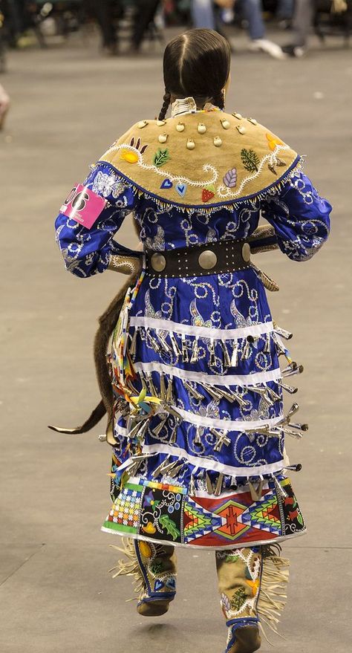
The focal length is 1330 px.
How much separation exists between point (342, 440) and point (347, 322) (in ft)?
5.65

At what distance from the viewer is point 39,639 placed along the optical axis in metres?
3.86

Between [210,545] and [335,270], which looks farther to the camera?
[335,270]

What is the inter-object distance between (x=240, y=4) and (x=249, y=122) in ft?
52.8

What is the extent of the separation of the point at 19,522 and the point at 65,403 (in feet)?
4.20

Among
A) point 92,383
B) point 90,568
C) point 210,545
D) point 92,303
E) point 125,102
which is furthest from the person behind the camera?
point 125,102

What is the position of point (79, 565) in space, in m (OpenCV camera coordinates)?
(-0.32, 0.78, 4.38)

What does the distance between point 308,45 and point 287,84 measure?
472 centimetres

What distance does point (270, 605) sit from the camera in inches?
145

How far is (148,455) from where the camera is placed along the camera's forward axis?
3631 millimetres

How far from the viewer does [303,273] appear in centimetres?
805

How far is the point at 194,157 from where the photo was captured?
11.6 ft

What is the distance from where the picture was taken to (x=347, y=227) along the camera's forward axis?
29.9 ft

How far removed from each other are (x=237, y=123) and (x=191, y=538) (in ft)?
3.68

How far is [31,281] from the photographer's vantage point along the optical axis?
8.10m

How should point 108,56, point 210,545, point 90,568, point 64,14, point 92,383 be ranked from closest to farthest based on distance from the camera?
point 210,545
point 90,568
point 92,383
point 108,56
point 64,14

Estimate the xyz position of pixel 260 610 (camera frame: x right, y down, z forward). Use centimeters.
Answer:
(23, 78, 365)

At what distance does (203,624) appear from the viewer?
12.9 feet

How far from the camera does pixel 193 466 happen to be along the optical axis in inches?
141

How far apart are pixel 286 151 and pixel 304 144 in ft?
27.7

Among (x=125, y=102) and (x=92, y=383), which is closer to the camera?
(x=92, y=383)

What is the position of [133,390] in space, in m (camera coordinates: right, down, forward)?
(-0.12, 0.18, 3.72)

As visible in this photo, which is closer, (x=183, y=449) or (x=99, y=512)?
(x=183, y=449)
